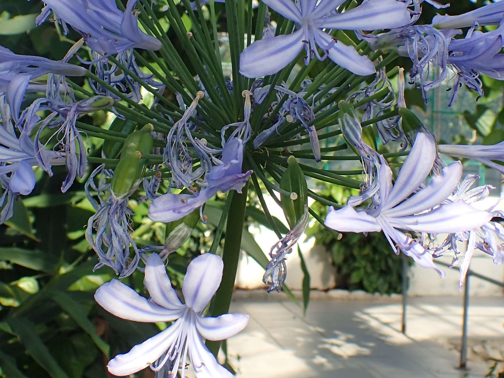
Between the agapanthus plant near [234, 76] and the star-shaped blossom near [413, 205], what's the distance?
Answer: approx. 9.4 centimetres
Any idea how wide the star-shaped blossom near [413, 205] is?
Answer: approx. 4.0 centimetres
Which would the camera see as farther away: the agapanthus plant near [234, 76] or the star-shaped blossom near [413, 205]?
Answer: the agapanthus plant
